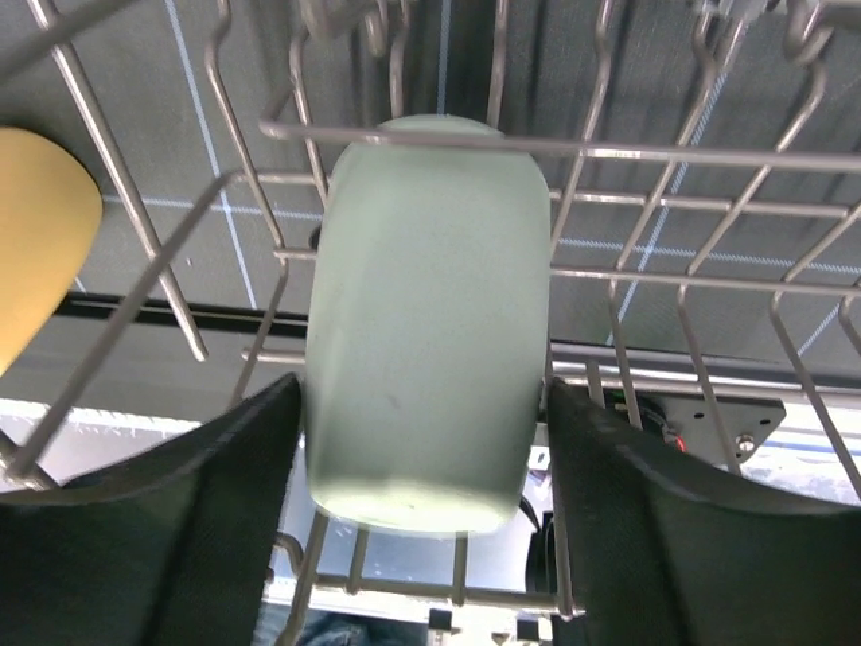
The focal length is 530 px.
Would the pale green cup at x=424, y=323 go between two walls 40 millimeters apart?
no

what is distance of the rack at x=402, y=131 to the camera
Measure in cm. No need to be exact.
14 centimeters

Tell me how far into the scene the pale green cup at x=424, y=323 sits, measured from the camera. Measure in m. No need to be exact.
0.13 meters

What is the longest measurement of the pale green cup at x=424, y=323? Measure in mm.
103 millimeters

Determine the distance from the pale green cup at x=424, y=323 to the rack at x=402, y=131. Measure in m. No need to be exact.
0.05 meters

